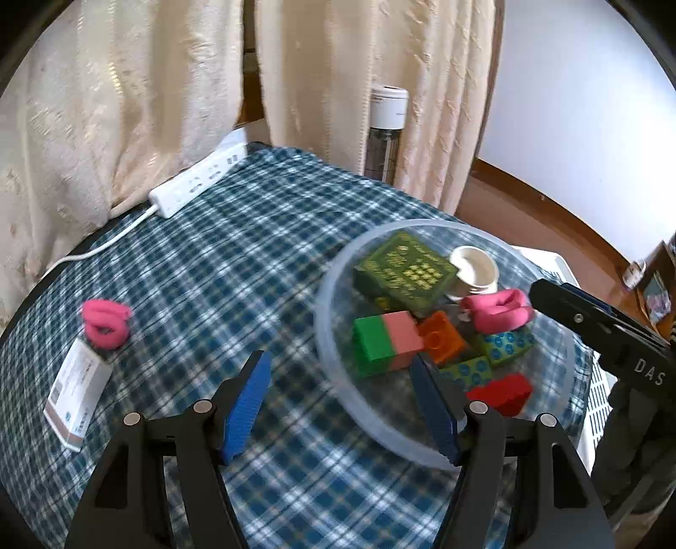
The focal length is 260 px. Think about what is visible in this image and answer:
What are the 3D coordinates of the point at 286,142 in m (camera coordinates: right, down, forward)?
(-0.113, -0.311, 0.494)

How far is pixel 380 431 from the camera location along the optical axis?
12.7cm

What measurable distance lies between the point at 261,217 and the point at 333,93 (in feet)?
1.041

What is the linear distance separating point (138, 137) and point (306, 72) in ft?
1.099

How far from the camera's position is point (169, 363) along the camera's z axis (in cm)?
17.7

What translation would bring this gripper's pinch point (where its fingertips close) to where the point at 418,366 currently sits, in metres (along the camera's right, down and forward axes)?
(0.033, -0.001, -0.029)

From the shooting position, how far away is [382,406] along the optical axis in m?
0.166

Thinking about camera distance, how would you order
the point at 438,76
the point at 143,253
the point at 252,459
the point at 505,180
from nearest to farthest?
the point at 252,459
the point at 143,253
the point at 438,76
the point at 505,180

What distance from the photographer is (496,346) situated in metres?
0.176

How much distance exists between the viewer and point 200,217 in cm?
30.5

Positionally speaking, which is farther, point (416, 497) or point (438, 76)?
point (438, 76)

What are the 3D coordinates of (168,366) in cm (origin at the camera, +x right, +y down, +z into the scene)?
(-14.2, 6.7, 17.5)

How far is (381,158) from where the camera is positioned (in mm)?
591

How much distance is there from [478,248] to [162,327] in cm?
31.2

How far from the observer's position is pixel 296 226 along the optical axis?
288 millimetres

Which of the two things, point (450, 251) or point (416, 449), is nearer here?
point (416, 449)

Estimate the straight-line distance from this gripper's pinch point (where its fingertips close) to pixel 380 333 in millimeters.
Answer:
45

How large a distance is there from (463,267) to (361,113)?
1.287 feet

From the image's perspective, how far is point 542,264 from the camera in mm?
447

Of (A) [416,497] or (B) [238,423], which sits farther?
(A) [416,497]

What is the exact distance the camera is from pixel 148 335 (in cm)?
19.1

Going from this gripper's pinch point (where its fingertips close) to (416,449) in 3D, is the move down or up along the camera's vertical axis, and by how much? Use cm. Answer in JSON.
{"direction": "down", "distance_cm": 5.5}

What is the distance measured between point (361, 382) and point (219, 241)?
0.215 meters

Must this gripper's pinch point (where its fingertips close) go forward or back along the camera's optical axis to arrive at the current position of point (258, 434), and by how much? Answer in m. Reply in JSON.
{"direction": "forward", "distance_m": 0.020}

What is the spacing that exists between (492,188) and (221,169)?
7.691 ft

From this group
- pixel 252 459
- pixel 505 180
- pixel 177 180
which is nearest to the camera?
pixel 252 459

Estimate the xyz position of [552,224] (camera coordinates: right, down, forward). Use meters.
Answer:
(1.898, -0.545, 1.677)
